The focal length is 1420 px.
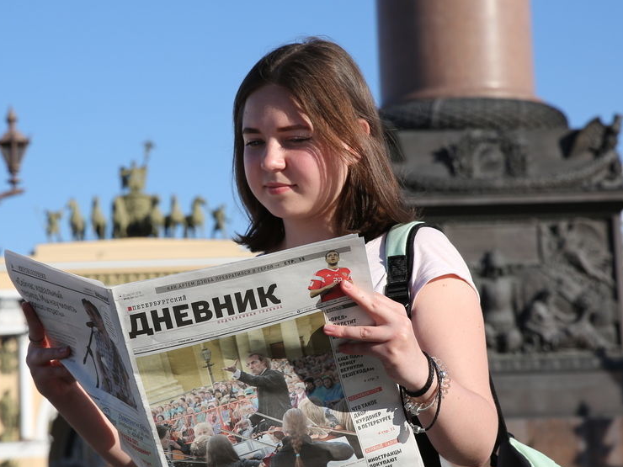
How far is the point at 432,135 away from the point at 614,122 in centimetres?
175

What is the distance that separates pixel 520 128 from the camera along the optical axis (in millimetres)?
13506

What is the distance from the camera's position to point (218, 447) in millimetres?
2142

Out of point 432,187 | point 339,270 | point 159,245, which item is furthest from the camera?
point 159,245

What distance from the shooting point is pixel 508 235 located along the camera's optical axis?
13277 millimetres

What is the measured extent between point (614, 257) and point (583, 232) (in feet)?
1.32

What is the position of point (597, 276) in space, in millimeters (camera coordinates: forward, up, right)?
(13337, -402, 2655)

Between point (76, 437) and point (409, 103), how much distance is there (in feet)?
175

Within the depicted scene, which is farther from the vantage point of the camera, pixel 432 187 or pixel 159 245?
pixel 159 245

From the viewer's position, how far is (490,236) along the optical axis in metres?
13.2

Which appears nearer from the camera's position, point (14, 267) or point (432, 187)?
point (14, 267)

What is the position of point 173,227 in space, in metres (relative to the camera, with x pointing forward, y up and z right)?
(63.78, 0.27, -6.25)

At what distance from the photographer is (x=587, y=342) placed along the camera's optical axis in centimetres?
1327

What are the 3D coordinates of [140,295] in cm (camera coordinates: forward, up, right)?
(209, -9, -25)

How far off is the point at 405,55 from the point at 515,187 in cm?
170

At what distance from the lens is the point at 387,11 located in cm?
1375

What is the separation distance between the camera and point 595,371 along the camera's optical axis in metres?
13.0

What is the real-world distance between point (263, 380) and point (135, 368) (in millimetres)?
194

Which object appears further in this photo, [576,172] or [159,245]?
[159,245]

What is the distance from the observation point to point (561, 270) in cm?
1326

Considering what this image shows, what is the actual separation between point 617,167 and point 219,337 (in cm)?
1184

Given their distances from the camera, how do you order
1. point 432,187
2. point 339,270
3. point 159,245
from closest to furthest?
1. point 339,270
2. point 432,187
3. point 159,245

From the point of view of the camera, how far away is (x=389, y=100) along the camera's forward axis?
13.9 m
